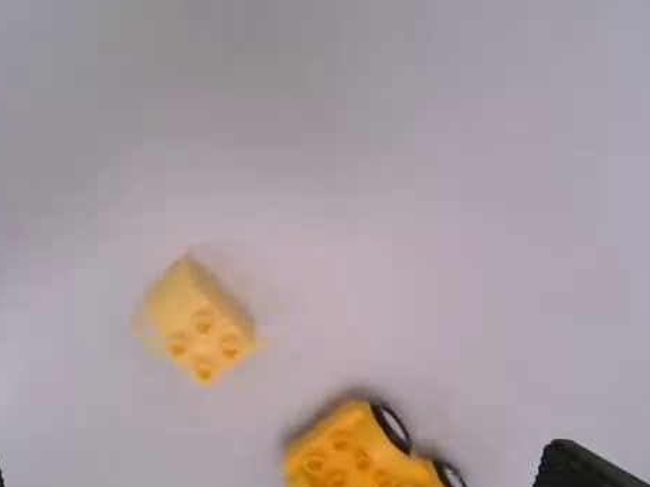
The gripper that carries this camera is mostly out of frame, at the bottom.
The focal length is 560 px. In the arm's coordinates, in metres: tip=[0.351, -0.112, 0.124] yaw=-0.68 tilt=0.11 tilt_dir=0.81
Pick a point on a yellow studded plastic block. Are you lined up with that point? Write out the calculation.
Yellow studded plastic block: pixel (204, 329)
Spot straight below the gripper: (266, 234)
Offset right in the image ≈ -0.026 m
Offset up in the image ≈ -0.036 m
Image right, in the arm's axes = (cos(yaw), sin(yaw)) = (cos(-0.68), sin(-0.68)) = (0.778, -0.629)
Image up, in the arm's axes = (-sin(yaw), cos(yaw)) = (0.629, 0.778)
Move = offset right × image right + offset up × image up = -0.026 × (0.778, -0.629) + (-0.036) × (0.629, 0.778) = (-0.043, -0.012) m
New position = tip + move = (0.351, -0.112) + (-0.043, -0.012) = (0.308, -0.124) m
Length of the move = √((-0.043)² + (-0.012)²) = 0.045 m
Lined up (within 0.02 m)? 0.045 ≥ 0.02, so no
